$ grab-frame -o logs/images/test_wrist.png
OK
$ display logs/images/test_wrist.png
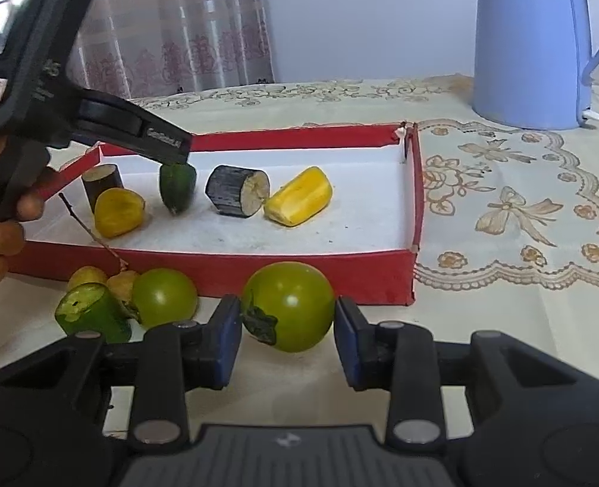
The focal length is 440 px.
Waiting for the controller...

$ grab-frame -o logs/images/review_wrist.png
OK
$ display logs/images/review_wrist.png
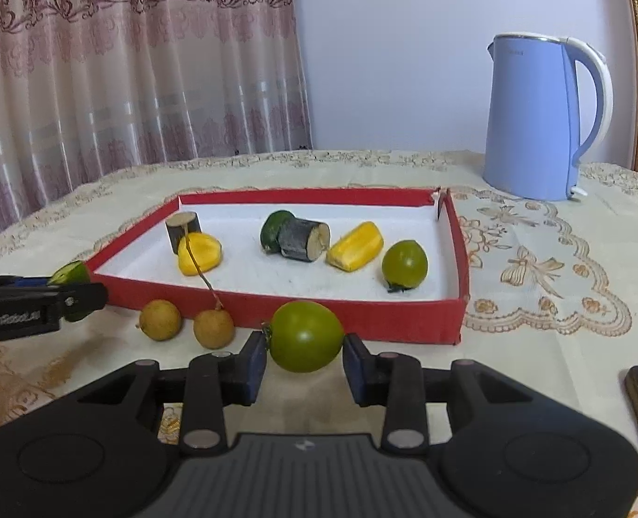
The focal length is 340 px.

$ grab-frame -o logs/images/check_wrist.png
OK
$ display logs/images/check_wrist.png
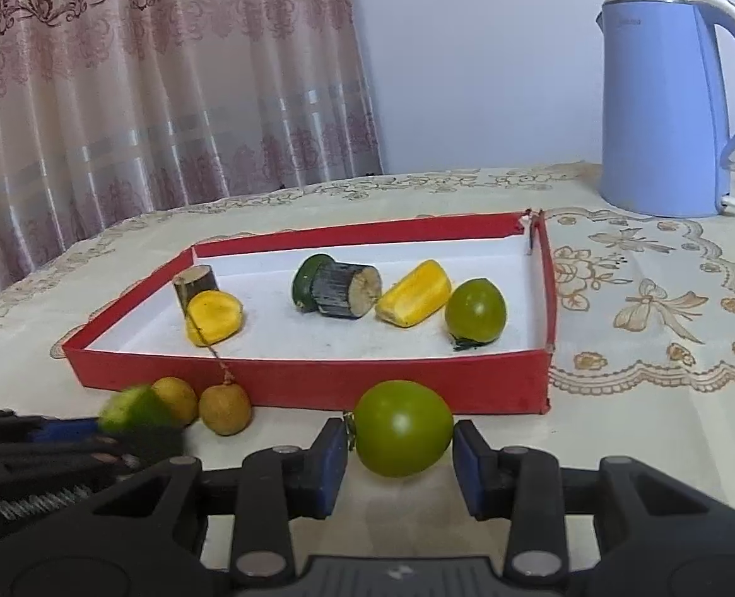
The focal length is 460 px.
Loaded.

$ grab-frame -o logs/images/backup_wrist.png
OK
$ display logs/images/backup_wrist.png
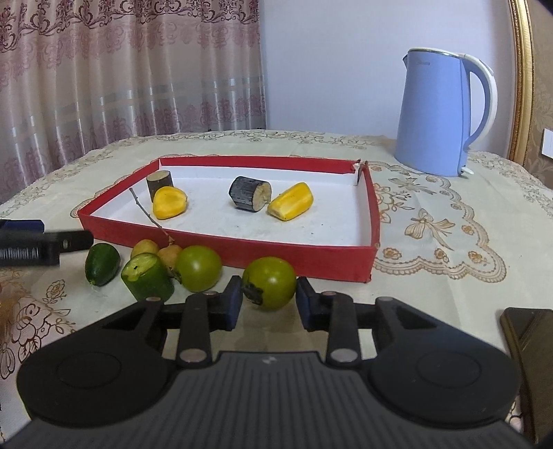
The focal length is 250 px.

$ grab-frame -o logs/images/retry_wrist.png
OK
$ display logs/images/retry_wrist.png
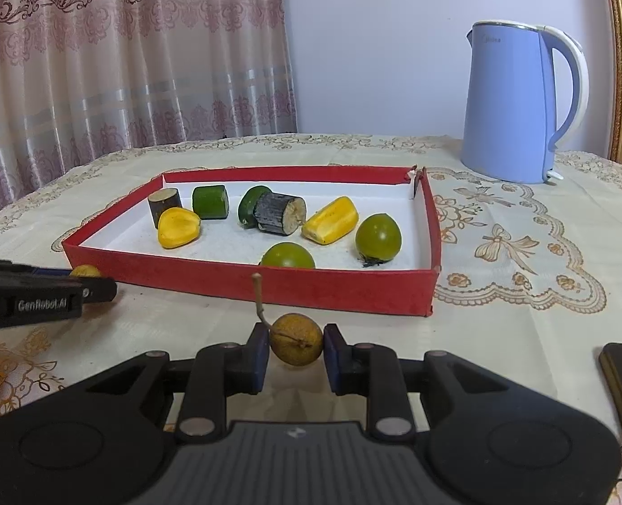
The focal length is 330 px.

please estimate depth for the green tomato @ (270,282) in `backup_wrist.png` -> 13.3 cm
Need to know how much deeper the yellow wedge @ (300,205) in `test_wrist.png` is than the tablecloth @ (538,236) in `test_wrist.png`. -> 4.4 cm
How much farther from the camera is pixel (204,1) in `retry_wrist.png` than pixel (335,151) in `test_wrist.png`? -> 54.1 cm
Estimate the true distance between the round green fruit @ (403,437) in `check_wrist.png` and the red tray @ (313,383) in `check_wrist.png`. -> 9.7 cm
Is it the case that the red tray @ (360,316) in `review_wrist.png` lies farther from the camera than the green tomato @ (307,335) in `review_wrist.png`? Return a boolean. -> true
